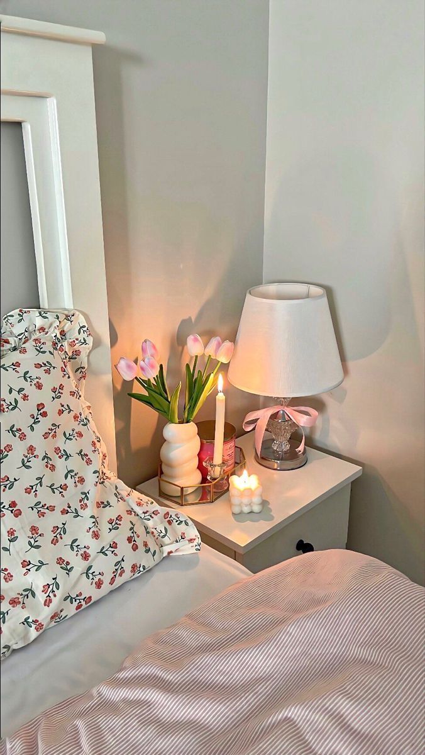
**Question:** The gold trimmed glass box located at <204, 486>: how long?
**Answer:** approx. 0.6 ft

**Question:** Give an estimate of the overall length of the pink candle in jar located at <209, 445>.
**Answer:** approx. 0.4 ft

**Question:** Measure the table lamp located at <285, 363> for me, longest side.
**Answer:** approx. 1.2 ft

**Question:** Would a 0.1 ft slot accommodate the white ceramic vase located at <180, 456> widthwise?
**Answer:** no

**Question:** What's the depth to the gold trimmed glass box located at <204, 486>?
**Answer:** approx. 6.4 ft

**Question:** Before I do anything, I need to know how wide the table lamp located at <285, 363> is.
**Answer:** approx. 0.7 ft

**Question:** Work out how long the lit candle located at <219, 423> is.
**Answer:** approx. 0.6 ft

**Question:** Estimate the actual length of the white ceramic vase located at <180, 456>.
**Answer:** approx. 0.5 ft

